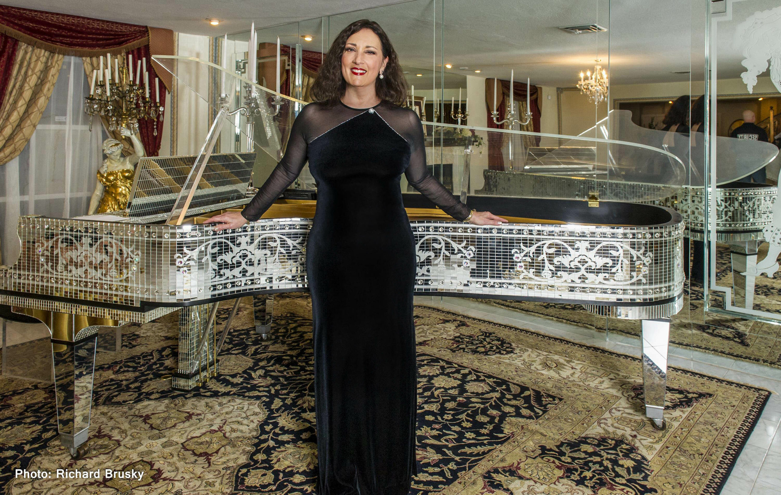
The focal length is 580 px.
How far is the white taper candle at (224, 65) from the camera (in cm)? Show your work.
Endpoints: (225, 34), (223, 96)
Physical size ≈ 25.7 cm
Apparent size = √((225 − 223)² + (96 − 34)²) = 62 px
Depth = focal length × physical size / apparent size = 580 × 25.7 / 62 = 240.4 cm
